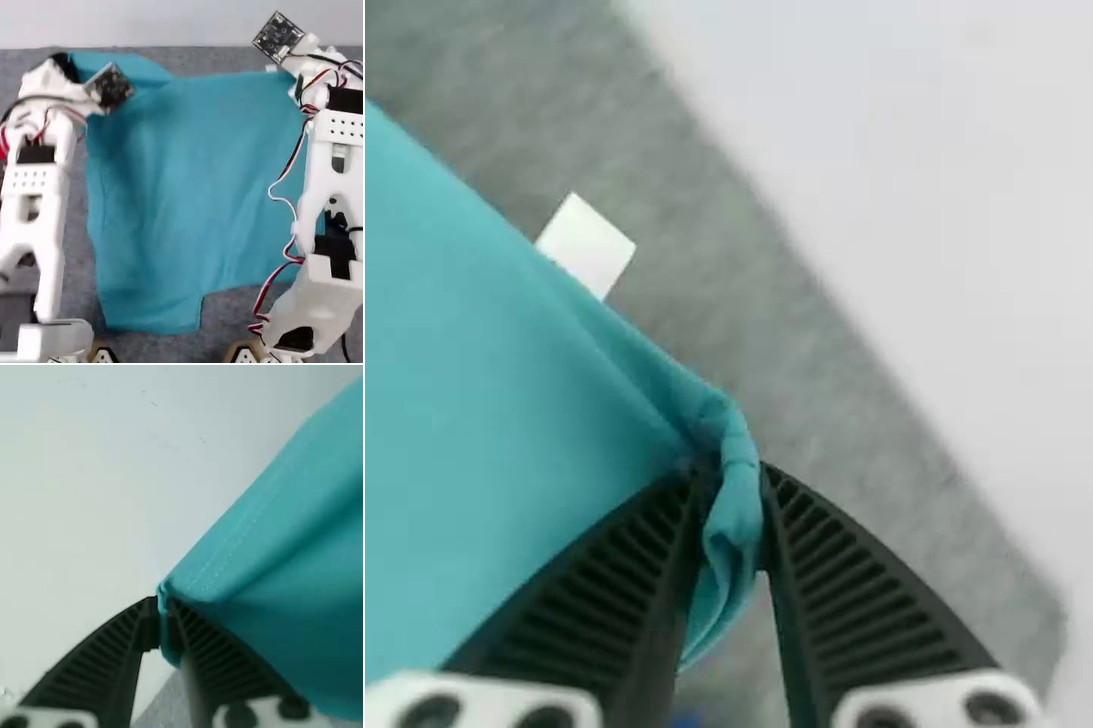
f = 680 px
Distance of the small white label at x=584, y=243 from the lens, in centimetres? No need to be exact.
I'd say 28 cm.
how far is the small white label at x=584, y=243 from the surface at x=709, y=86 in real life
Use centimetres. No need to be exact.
Around 10 cm.
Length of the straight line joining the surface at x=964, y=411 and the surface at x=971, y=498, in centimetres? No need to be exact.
7 cm
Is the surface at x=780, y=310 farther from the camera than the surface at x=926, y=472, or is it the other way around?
The surface at x=926, y=472 is deeper.
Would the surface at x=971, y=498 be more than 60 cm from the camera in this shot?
Nope
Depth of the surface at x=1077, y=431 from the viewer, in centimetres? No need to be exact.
That's 35 cm.
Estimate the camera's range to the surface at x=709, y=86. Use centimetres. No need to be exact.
It's about 31 cm away.
